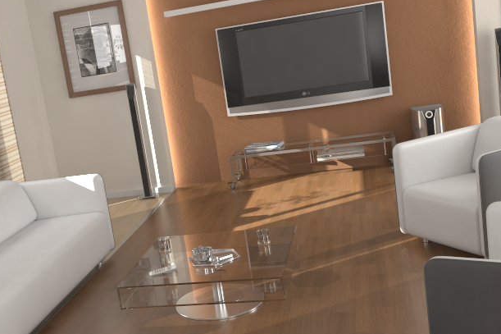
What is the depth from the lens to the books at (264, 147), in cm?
718.3
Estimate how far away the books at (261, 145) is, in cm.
717.8
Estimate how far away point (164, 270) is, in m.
4.05
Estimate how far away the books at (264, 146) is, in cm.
718.1
